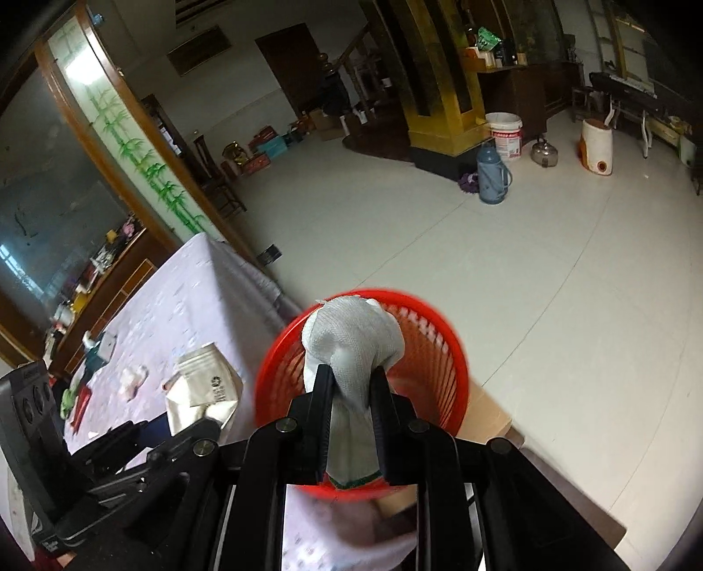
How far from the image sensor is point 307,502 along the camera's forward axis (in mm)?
205

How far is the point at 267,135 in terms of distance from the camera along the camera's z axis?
140.71 inches

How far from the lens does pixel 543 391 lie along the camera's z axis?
771 mm

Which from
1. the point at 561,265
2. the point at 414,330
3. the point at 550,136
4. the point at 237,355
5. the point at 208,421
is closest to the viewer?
the point at 208,421

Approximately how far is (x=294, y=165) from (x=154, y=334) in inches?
125.15

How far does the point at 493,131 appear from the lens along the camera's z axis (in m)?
1.482

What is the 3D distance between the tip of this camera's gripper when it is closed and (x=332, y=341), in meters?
0.026

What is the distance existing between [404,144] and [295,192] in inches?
45.45

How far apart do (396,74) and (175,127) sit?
3753 millimetres

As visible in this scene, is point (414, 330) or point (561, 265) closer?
point (414, 330)

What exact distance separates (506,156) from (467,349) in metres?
1.640

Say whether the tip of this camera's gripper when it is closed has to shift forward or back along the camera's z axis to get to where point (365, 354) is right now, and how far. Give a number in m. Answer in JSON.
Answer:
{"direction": "back", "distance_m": 0.020}

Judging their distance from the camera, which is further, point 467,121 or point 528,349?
point 467,121

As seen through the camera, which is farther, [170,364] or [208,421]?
[170,364]

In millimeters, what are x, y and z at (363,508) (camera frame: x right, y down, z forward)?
(20, 246, 253)

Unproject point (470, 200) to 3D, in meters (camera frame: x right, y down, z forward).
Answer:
(0.794, -0.658, 1.507)

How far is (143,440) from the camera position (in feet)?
0.450

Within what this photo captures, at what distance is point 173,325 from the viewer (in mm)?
481

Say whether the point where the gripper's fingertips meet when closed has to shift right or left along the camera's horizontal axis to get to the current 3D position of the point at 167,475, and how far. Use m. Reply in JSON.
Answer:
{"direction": "left", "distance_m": 0.052}

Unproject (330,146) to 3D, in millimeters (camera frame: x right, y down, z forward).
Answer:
(-215, -2020, 3072)

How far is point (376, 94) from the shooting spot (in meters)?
2.506

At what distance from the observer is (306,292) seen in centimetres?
154.2

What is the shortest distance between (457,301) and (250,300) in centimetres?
89.4

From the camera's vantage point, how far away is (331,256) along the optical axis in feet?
5.424

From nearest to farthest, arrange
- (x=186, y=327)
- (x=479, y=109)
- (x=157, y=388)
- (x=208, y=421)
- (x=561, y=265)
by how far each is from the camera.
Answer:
(x=208, y=421)
(x=157, y=388)
(x=186, y=327)
(x=561, y=265)
(x=479, y=109)

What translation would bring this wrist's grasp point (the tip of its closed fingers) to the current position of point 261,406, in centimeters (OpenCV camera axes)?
(-9.0, 7.1, 12.6)

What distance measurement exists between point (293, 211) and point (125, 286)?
158.9cm
